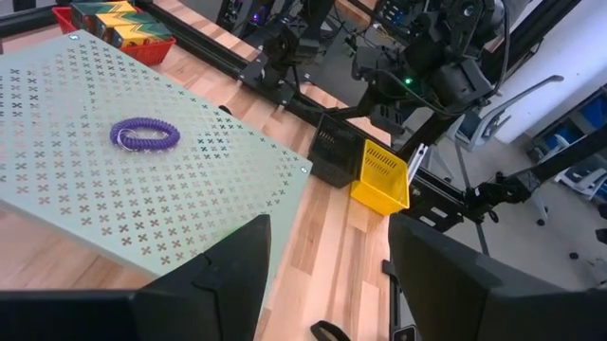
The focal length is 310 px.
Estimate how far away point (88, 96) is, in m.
0.302
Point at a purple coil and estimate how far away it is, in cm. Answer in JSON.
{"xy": [134, 143], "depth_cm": 28.2}
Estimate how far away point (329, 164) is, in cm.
57.4
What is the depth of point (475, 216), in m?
0.791
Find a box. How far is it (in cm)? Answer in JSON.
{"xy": [146, 33], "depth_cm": 52.1}
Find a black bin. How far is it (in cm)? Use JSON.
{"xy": [338, 143], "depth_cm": 71.2}
